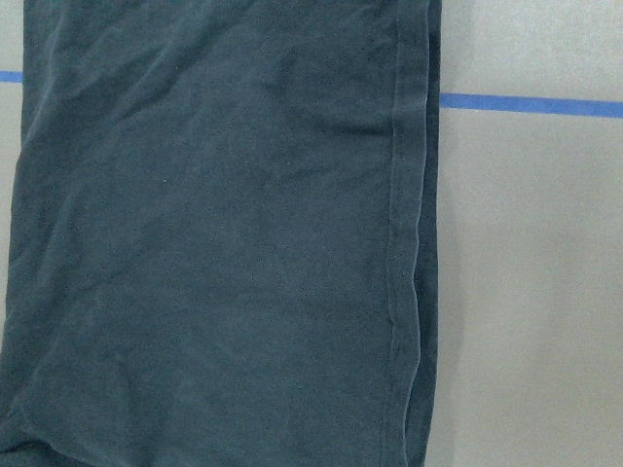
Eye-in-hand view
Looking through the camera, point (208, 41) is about 35.1 cm away.
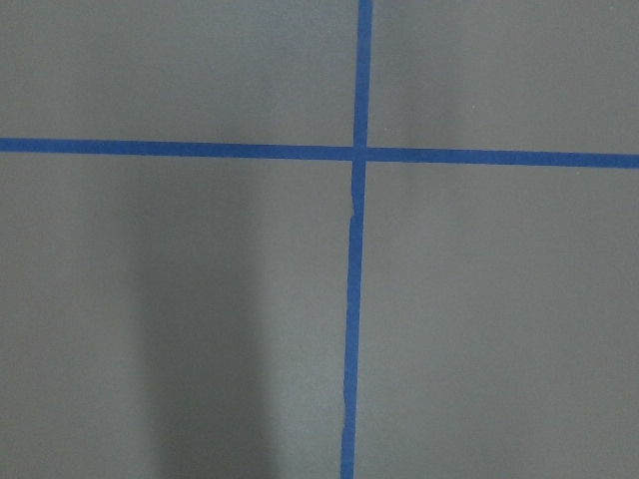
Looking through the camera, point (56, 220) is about 33.2 cm away.
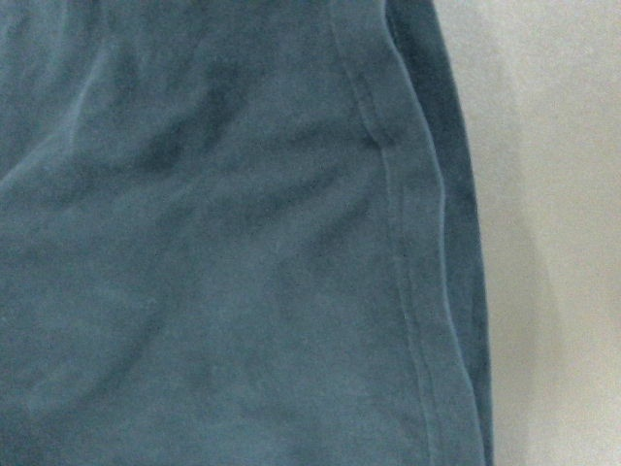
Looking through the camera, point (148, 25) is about 18.1 cm away.
